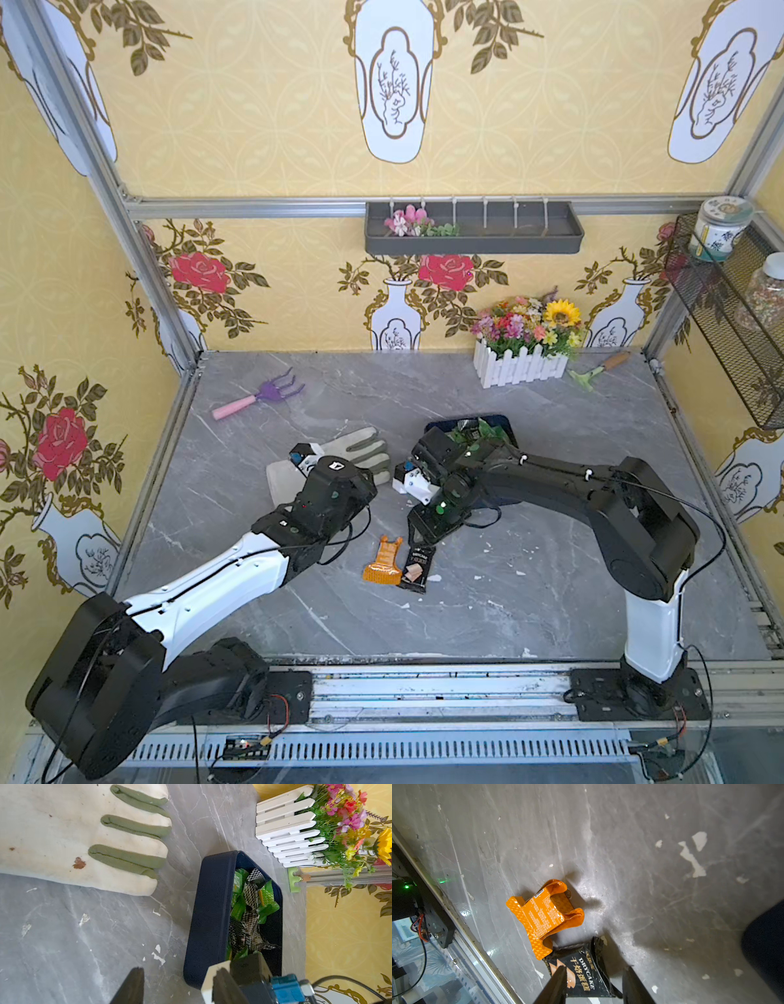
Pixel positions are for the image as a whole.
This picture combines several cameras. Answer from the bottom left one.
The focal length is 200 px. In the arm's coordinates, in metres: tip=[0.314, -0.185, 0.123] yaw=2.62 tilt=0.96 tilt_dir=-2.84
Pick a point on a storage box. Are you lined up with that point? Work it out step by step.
Storage box: at (209, 910)
Going straight down, the gripper lands at: (85, 944)
Gap right in the picture: about 0.151 m
Gap up in the picture: about 0.026 m
Picture right, in the arm's axes = (cos(yaw), sin(yaw)) = (cos(2.62), sin(2.62)) = (-0.867, 0.498)
Picture up, in the arm's axes = (-sin(yaw), cos(yaw)) = (-0.498, -0.867)
Move = gap right * picture right + gap up * picture up = 0.151 * (-0.867, 0.498) + 0.026 * (-0.498, -0.867) = (-0.144, 0.053) m
New position = tip + move = (0.314, -0.185) + (-0.144, 0.053) = (0.170, -0.132) m
Distance to move = sqrt((-0.144)^2 + 0.053^2) = 0.153 m
Lined up (within 0.02 m)? 0.153 >= 0.02, so no
